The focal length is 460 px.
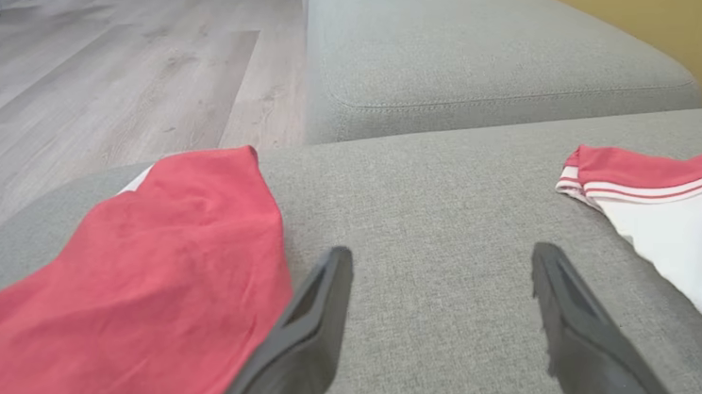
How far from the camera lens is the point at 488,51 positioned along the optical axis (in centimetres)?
62.6

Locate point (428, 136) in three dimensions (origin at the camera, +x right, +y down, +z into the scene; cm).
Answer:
(6.8, -5.3, 40.0)

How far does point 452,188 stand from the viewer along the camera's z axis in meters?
0.307

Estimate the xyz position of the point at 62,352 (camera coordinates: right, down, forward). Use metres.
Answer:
(-0.094, 0.052, 0.166)

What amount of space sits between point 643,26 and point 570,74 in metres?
0.327

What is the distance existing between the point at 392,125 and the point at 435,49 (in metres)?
0.159

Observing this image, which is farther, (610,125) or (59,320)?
(610,125)

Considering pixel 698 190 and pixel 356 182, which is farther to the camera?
pixel 356 182

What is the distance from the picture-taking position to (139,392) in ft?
0.521

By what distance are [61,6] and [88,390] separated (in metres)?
3.505

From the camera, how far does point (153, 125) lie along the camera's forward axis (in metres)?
1.428

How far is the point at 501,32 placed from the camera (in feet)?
2.219

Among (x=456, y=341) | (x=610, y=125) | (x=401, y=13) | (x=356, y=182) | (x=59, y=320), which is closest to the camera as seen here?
(x=59, y=320)

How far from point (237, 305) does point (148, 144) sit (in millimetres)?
1227

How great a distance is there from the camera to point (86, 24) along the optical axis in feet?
8.524

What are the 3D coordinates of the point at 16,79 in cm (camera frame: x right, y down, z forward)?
(-119.3, -42.2, 188.7)

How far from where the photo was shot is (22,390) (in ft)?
0.488

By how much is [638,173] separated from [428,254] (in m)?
0.140

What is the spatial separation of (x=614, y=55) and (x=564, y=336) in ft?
2.213

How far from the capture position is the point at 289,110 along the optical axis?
145.6 centimetres

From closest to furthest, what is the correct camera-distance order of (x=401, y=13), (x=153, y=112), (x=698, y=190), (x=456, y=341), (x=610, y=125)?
1. (x=456, y=341)
2. (x=698, y=190)
3. (x=610, y=125)
4. (x=401, y=13)
5. (x=153, y=112)

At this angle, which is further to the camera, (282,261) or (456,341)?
(282,261)

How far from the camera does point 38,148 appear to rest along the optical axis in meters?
1.358
